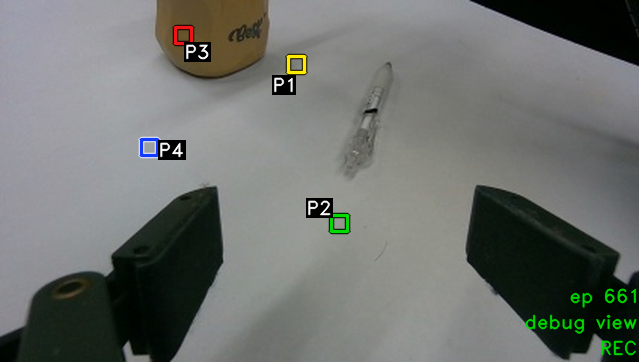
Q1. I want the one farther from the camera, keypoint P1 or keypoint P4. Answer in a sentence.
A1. Keypoint P1 is more distant.

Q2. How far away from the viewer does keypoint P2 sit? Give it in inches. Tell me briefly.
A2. About 7.0 in from the camera.

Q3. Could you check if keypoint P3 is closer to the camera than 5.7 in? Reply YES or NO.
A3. NO.

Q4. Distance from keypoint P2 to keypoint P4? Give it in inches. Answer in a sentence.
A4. The distance is about 4.7 in.

